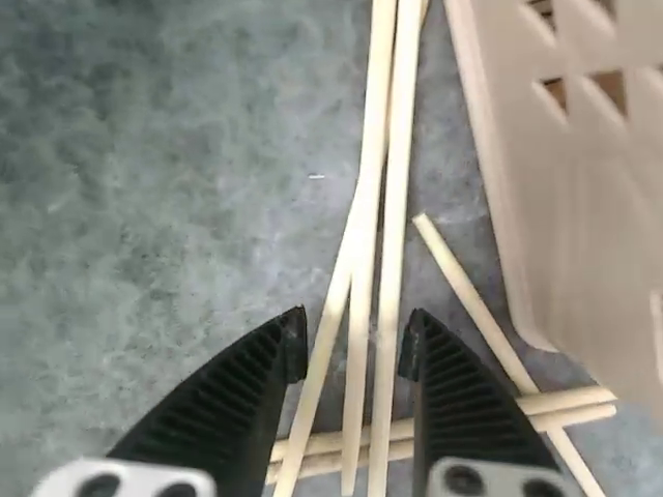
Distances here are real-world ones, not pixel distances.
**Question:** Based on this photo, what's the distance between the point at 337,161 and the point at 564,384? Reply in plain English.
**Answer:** Estimated: 4.4 inches.

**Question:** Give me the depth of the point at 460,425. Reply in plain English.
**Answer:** About 3.5 inches.

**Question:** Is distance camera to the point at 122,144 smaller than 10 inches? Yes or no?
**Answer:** Yes.

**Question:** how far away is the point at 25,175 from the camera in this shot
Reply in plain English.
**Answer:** Somewhere near 4.7 inches.

